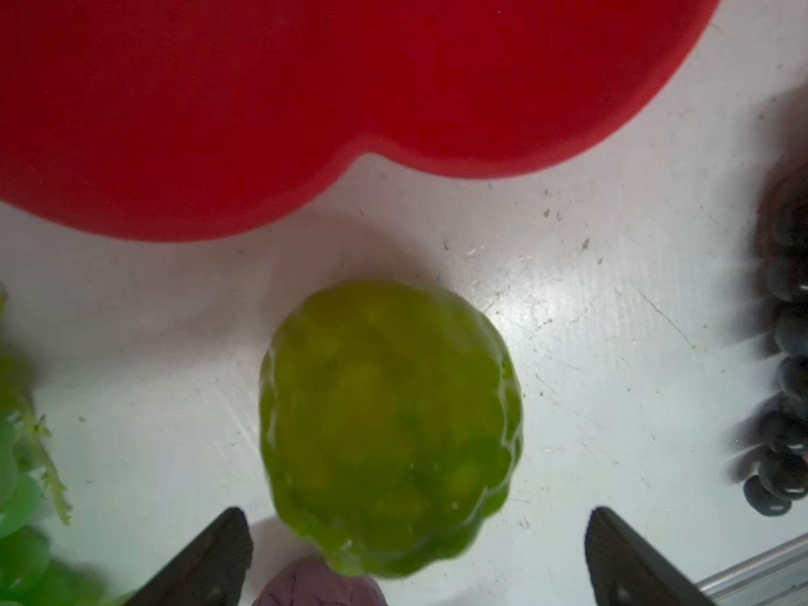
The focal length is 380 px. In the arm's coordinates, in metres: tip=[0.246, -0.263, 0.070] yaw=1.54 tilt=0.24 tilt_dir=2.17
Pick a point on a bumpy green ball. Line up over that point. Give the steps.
Bumpy green ball: pixel (438, 411)
Where the gripper would land: (414, 531)
Offset right in the image: about 0.006 m
Offset up in the image: about 0.031 m
Image right, in the arm's axes = (cos(yaw), sin(yaw)) = (cos(1.54), sin(1.54)) = (0.031, 1.000)
Image up, in the arm's axes = (-sin(yaw), cos(yaw)) = (-1.000, 0.031)
Move = offset right * image right + offset up * image up = 0.006 * (0.031, 1.000) + 0.031 * (-1.000, 0.031) = (-0.031, 0.007) m
Target = tip + move = (0.246, -0.263) + (-0.031, 0.007) = (0.215, -0.256) m
Distance to move = sqrt((-0.031)^2 + 0.007^2) = 0.032 m
Lined up already (within 0.02 m)? 0.032 >= 0.02, so no
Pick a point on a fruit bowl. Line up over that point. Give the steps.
Fruit bowl: pixel (152, 109)
Where the gripper would land: (414, 531)
Offset right in the image: about -0.051 m
Offset up in the image: about 0.090 m
Image right, in the arm's axes = (cos(yaw), sin(yaw)) = (cos(1.54), sin(1.54)) = (0.031, 1.000)
Image up, in the arm's axes = (-sin(yaw), cos(yaw)) = (-1.000, 0.031)
Move = offset right * image right + offset up * image up = -0.051 * (0.031, 1.000) + 0.090 * (-1.000, 0.031) = (-0.092, -0.048) m
Target = tip + move = (0.246, -0.263) + (-0.092, -0.048) = (0.154, -0.311) m
Distance to move = sqrt((-0.092)^2 + (-0.048)^2) = 0.104 m
Lined up already (within 0.02 m)? 0.104 >= 0.02, so no
